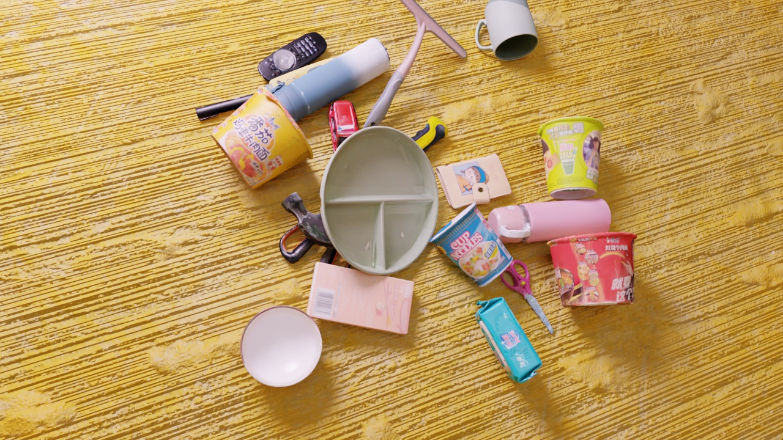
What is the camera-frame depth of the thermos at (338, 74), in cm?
96.9
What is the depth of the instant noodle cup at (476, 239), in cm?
89.8
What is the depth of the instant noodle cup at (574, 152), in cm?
97.3
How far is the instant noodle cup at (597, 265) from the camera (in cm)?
89.4
